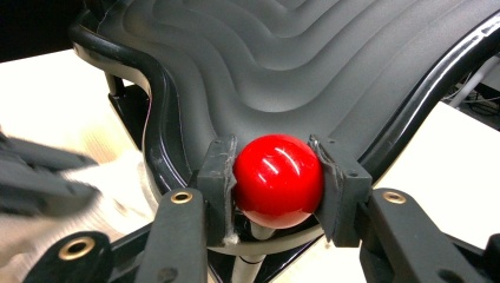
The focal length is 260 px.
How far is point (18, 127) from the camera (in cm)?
26.3
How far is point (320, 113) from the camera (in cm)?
15.2
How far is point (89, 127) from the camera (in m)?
0.28
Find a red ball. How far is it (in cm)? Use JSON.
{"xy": [278, 172], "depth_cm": 8.2}
